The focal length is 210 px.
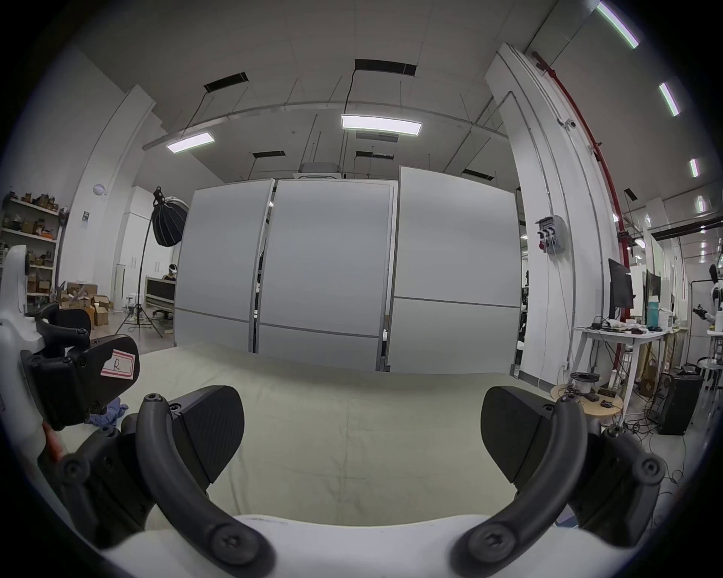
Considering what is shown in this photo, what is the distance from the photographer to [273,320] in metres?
1.561

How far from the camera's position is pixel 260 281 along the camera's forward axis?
62.26 inches

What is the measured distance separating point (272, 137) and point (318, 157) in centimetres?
174.2

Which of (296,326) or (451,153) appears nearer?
(296,326)

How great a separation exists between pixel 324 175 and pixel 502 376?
456.1 centimetres

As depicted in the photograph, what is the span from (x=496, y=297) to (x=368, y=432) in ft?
5.053

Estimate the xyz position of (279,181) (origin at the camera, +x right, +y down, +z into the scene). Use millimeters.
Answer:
(-714, -936, 1624)

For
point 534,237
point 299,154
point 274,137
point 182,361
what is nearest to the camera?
point 182,361

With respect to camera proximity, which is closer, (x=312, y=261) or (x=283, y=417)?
(x=283, y=417)

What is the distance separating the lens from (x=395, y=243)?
5.220ft

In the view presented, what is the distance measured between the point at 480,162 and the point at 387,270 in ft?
21.429

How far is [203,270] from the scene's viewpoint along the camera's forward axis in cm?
157.5

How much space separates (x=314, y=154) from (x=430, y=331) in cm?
703.4

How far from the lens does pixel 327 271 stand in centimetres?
158.1

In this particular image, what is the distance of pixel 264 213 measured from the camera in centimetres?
158.9

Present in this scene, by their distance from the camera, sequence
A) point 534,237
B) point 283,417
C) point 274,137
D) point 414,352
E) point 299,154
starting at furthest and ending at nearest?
point 299,154 → point 274,137 → point 534,237 → point 414,352 → point 283,417

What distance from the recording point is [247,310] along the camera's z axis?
5.093ft

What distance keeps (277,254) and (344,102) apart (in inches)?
137.52

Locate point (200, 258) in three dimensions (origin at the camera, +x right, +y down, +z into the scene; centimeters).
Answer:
(-146.8, -28.2, 158.1)

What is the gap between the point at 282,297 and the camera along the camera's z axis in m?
1.572

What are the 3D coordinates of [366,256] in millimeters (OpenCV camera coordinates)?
(38, -251, 1585)

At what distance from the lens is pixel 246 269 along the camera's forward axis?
1.569 meters

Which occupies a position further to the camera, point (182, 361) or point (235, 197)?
point (235, 197)
